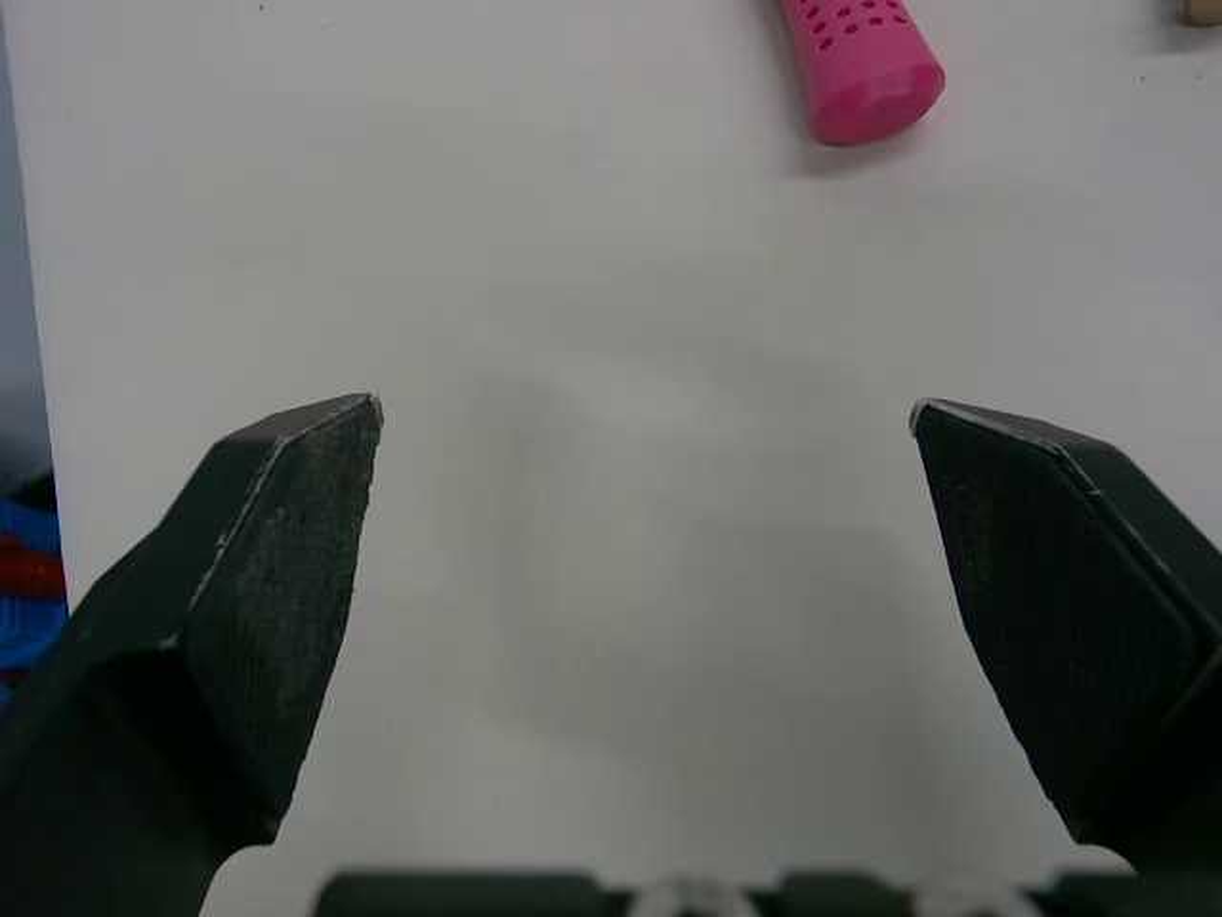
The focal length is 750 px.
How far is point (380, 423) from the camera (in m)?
0.101
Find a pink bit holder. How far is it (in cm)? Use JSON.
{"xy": [871, 75], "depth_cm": 13.8}
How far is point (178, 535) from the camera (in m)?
0.060
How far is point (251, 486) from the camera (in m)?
0.065
